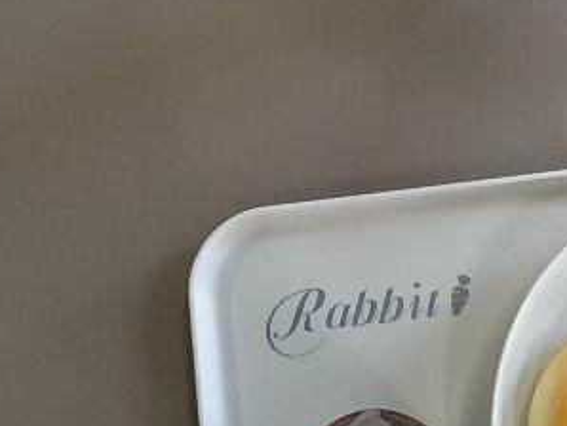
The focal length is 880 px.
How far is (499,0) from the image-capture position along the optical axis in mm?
388

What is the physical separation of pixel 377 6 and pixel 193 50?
86mm

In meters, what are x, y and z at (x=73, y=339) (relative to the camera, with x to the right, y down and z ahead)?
(-0.090, 0.055, 0.383)

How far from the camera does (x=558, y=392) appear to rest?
330 mm

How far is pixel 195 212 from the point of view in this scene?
0.387m

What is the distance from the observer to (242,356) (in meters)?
0.372

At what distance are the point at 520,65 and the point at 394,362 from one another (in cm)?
14.0

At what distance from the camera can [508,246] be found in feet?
1.205

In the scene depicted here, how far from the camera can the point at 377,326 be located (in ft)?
1.207

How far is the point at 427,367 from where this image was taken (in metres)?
0.363

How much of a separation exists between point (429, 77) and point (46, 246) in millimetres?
185

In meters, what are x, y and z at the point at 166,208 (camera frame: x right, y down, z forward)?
(-0.051, -0.002, 0.389)

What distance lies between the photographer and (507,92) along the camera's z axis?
0.380m

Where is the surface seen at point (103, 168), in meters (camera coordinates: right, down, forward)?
(-0.080, -0.020, 0.395)

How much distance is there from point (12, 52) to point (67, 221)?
85 mm

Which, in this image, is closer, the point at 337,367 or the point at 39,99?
the point at 337,367

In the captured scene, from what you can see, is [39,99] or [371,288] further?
[39,99]

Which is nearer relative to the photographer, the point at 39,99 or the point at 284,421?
the point at 284,421

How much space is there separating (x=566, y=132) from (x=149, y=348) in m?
0.201

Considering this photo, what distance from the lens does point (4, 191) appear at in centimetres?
39.8

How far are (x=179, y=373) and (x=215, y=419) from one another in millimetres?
26
